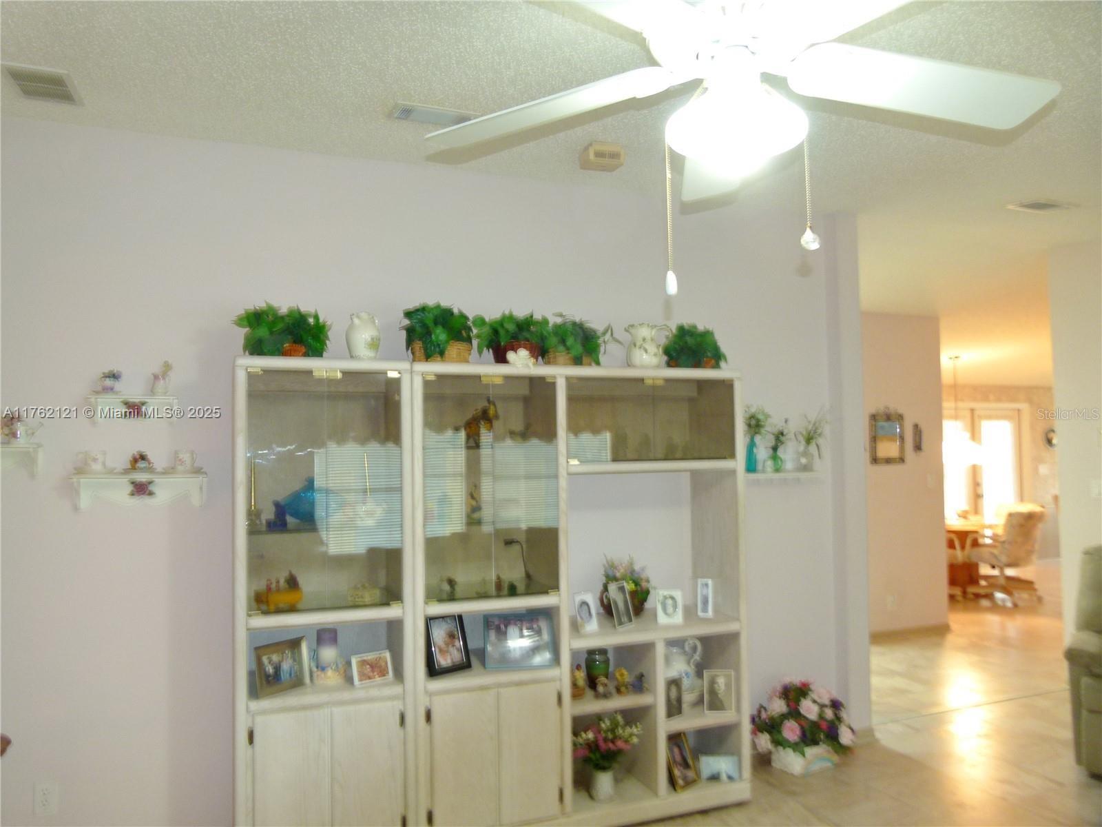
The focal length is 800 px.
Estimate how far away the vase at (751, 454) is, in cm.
396.4
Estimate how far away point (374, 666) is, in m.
2.91
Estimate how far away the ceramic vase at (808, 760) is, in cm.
383.5
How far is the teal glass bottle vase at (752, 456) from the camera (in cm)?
396.4
